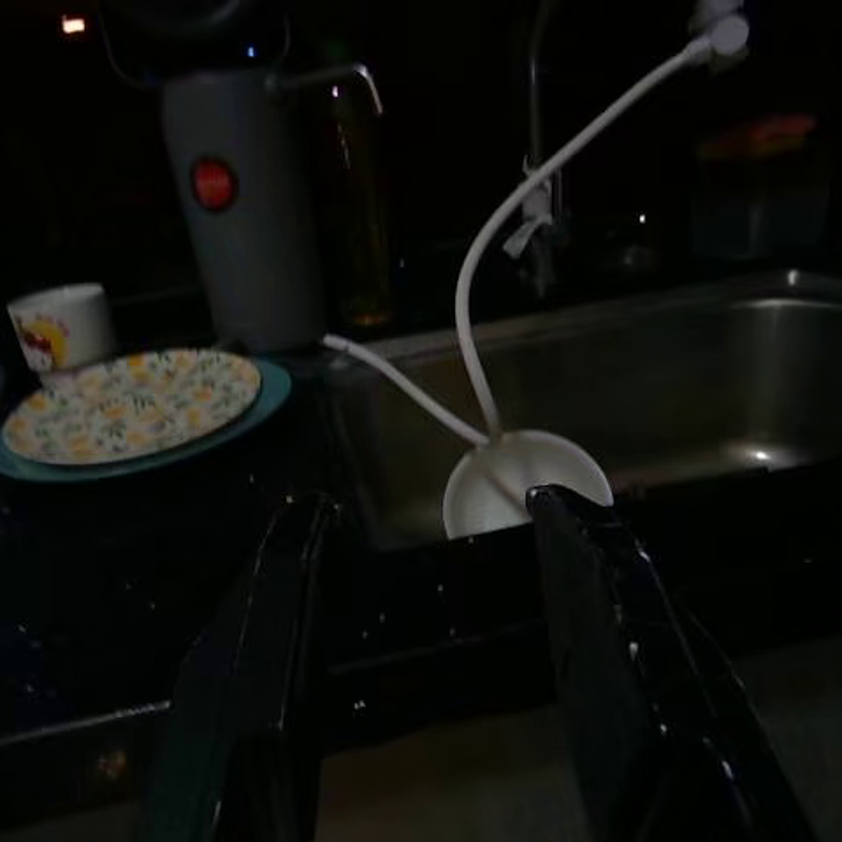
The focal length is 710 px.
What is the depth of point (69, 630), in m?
0.307
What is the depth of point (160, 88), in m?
0.571
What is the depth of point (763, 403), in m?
0.736
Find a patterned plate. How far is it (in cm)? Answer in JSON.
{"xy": [136, 405], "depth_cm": 52.8}
